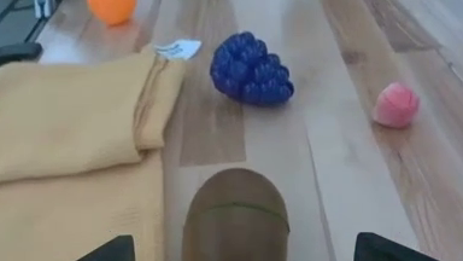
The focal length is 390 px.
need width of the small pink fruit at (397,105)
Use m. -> 0.026 m
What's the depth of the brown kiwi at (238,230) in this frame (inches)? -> 6.8 in
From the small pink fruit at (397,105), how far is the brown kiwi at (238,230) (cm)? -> 15.2 cm
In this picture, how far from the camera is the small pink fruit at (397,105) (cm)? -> 25.3 cm
